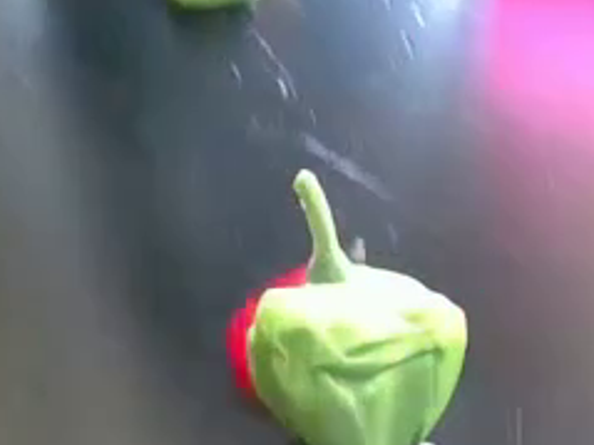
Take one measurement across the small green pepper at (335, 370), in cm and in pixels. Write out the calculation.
Physical span ≈ 2.7 cm
Edge pixels: (248, 344), (446, 403)
Apparent span = sqrt((446 - 248)^2 + (403 - 344)^2) = 207 px
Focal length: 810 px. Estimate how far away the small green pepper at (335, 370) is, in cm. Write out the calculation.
Distance = focal length * physical span / apparent span = 810 * 2.7 / 207 = 10.6 cm
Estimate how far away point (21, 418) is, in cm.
22.3
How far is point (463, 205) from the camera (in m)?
0.274
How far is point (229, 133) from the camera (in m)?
0.288
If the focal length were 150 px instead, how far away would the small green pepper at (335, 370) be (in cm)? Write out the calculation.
Distance = focal length * physical span / apparent span = 150 * 2.7 / 207 = 2.0 cm
